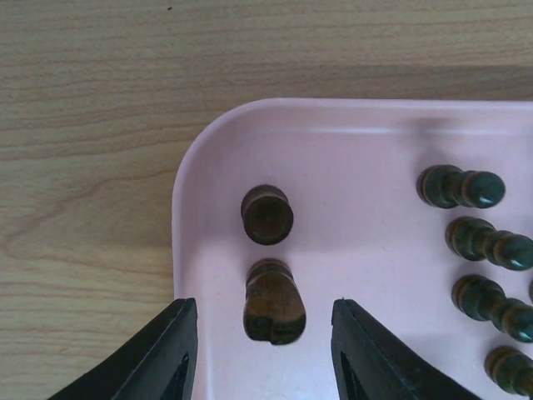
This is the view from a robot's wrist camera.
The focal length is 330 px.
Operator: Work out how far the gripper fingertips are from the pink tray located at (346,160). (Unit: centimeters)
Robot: 6.0
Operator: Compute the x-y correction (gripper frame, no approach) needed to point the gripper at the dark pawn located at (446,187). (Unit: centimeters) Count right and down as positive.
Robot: (5.8, -3.2)
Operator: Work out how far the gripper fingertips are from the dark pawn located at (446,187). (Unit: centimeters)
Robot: 7.0
